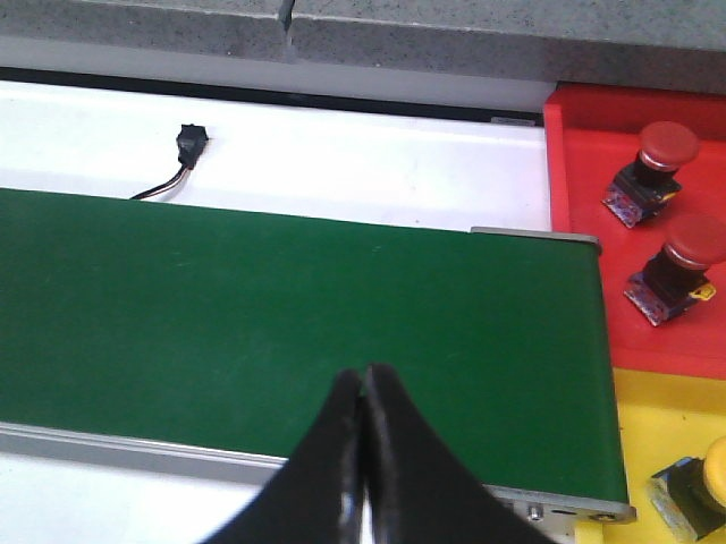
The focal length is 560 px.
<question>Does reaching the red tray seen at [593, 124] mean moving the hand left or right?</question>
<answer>right</answer>
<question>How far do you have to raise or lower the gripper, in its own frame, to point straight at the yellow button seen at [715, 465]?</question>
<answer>down: 4 inches</answer>
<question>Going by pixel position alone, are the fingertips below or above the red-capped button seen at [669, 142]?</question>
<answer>below</answer>
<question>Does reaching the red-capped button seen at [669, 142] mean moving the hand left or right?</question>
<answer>right</answer>
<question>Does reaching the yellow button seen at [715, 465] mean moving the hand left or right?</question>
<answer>right</answer>
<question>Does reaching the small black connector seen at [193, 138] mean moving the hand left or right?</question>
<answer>left</answer>
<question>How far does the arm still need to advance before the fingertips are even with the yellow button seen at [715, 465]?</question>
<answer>approx. 5 inches</answer>
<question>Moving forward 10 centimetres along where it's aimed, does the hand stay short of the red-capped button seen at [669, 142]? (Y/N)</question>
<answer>Y</answer>
